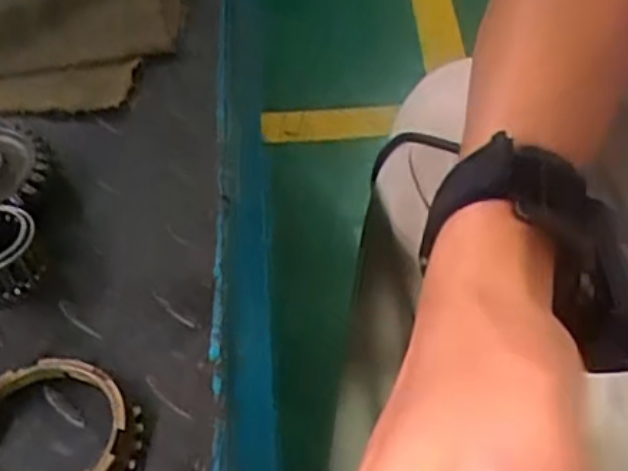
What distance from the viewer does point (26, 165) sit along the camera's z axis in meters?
0.354

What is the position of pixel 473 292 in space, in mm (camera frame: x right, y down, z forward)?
(50, 18, 253)

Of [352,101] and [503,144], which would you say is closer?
[503,144]

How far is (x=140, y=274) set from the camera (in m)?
0.330

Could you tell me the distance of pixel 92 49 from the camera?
0.458m

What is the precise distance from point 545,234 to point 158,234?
0.161 m

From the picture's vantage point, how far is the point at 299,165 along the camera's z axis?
51.91 inches

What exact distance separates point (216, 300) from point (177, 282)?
0.85 inches

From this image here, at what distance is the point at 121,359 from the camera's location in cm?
30.1

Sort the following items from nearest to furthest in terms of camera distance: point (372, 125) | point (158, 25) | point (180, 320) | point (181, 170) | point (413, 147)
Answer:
point (180, 320) → point (181, 170) → point (413, 147) → point (158, 25) → point (372, 125)

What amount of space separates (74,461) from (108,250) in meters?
0.096

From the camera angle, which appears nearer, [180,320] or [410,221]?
[180,320]

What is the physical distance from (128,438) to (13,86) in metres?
0.223

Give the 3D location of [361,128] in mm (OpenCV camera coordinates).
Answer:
(79, -178, 1338)

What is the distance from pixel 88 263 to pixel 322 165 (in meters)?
1.004

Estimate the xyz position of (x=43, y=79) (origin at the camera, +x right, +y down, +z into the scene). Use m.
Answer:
(-0.143, -0.083, 0.422)

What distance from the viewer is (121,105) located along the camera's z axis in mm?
402

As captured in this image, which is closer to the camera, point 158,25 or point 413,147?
point 413,147

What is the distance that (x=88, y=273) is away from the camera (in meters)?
0.329

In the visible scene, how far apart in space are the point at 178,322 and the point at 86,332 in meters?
0.037

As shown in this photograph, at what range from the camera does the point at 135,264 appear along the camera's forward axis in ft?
1.095

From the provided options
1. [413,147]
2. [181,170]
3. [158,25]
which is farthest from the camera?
[158,25]

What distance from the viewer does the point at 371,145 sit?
131.6 centimetres
